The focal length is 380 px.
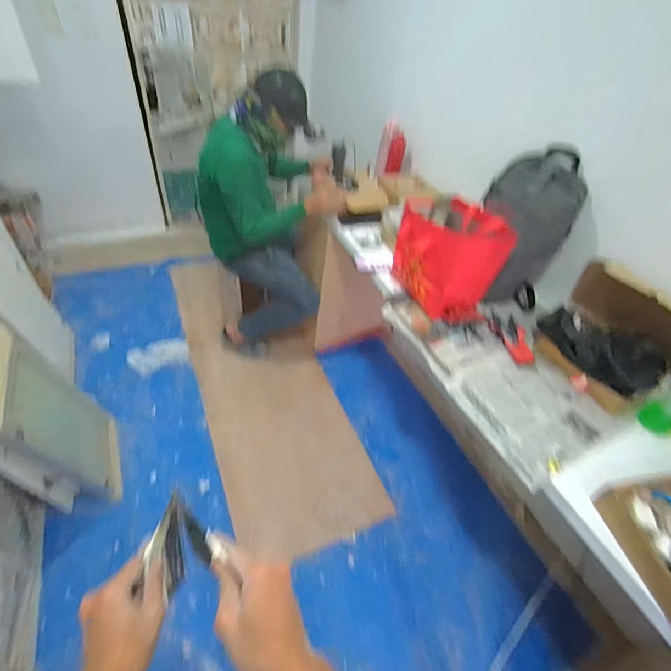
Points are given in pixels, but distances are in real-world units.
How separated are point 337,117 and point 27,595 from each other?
9.410 ft

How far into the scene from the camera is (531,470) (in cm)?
86.9

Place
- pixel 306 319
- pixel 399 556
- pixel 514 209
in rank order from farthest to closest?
pixel 306 319 > pixel 399 556 > pixel 514 209

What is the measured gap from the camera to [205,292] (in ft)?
7.237

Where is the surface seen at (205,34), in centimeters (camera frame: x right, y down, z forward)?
(-76.0, -176.2, 221.6)

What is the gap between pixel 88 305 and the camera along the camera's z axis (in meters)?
2.305

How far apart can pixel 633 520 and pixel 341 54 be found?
2.706 metres

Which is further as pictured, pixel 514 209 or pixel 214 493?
pixel 214 493

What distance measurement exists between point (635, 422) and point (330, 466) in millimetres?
1087

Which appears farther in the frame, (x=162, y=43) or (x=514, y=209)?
(x=162, y=43)

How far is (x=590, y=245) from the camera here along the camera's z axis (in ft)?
3.656

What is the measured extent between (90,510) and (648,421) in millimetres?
1840

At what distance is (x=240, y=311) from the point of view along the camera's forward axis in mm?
1951

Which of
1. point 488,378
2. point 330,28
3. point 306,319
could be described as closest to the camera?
point 488,378

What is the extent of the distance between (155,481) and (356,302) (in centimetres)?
120.6

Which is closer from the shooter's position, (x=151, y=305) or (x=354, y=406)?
(x=354, y=406)

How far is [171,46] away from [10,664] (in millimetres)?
2870

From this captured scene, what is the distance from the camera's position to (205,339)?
6.844 ft

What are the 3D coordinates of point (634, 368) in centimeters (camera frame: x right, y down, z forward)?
(80.4, 8.8, 101.8)

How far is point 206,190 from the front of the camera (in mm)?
1588

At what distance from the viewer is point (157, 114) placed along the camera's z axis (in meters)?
2.400

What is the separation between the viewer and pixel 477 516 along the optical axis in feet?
5.163

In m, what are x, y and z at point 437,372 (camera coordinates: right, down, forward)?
(0.287, 0.102, 1.062)
